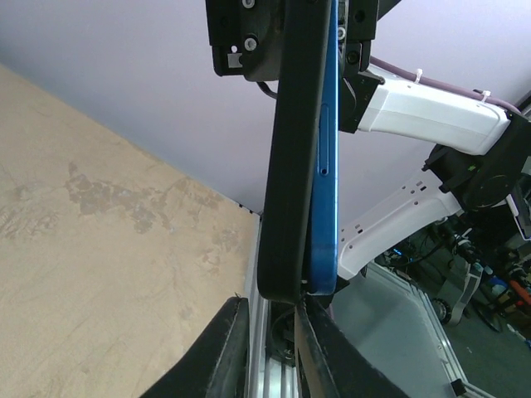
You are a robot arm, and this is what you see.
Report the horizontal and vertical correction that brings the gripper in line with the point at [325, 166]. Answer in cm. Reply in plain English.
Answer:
Move 1 centimetre right and 4 centimetres up.
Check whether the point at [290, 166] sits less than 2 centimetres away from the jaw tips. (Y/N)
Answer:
N.
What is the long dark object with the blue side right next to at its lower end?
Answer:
The black gripper fingers
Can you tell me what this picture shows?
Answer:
A wrist camera view shows black gripper fingers by a long black and blue object, with a stained beige surface on the left and a white and black robot arm on the right.
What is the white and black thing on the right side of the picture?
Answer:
It is a robot arm with white segments and black joints.
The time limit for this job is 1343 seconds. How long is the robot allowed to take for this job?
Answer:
The robot is allowed 1343 seconds.
